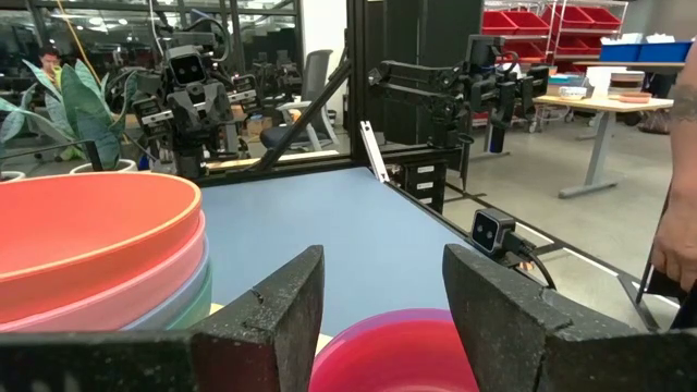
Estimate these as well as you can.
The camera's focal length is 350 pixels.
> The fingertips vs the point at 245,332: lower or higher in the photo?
Higher.
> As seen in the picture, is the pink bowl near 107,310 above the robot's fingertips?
No.
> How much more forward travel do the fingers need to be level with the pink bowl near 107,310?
1.1 inches.
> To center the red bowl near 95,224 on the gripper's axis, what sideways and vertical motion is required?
7.7 inches to the left and 1.9 inches down.
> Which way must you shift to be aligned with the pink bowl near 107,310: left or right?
Left.
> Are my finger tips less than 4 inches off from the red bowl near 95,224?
No.
